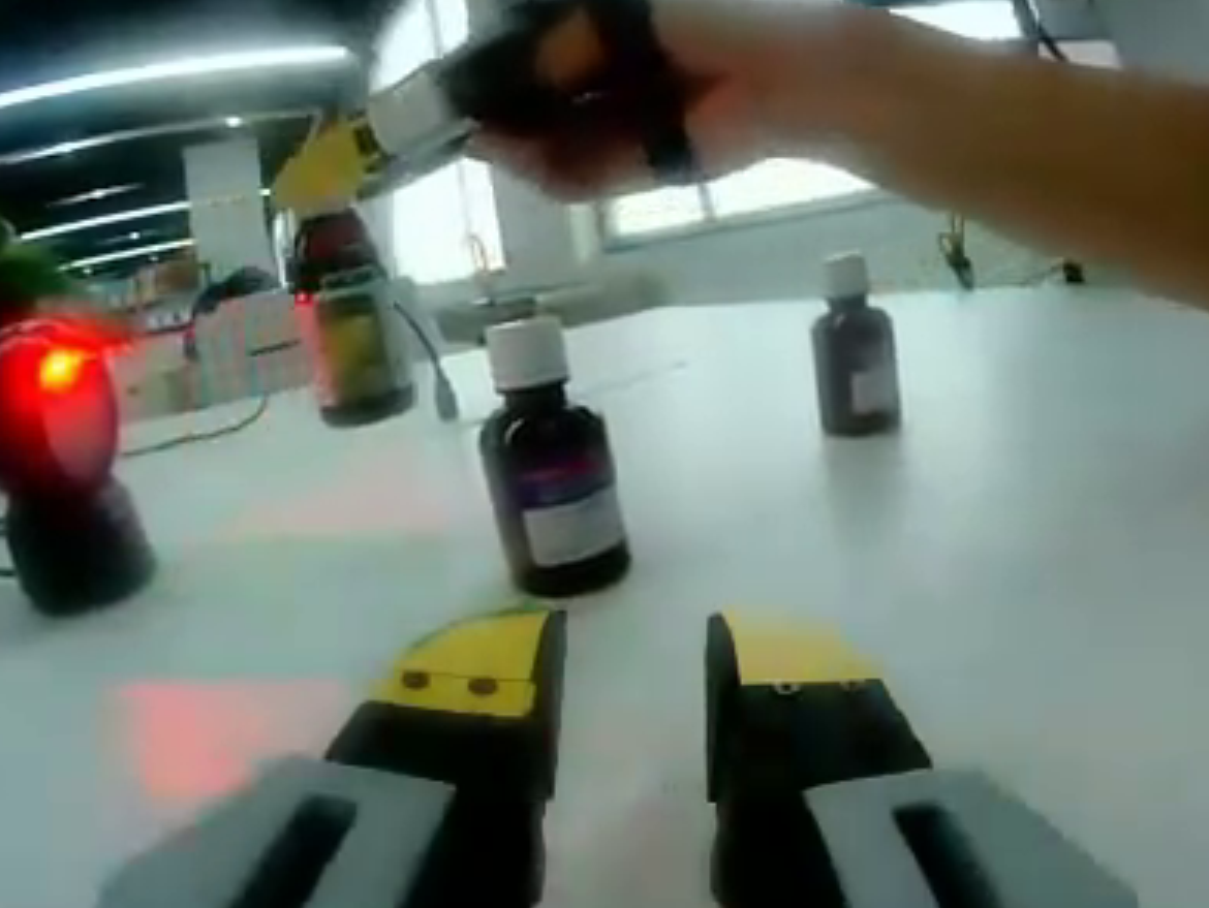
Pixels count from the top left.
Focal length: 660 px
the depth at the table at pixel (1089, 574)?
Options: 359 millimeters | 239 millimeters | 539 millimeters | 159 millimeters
159 millimeters

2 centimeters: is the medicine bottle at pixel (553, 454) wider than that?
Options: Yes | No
Yes

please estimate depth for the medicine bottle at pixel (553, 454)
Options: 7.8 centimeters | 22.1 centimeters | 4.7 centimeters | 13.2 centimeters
22.1 centimeters

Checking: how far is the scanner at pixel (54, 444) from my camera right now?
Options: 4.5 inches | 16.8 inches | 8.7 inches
8.7 inches

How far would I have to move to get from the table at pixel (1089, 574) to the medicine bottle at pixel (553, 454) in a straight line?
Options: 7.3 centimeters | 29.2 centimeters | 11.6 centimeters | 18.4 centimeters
18.4 centimeters

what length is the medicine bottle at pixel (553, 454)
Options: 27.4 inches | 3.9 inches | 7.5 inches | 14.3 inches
3.9 inches

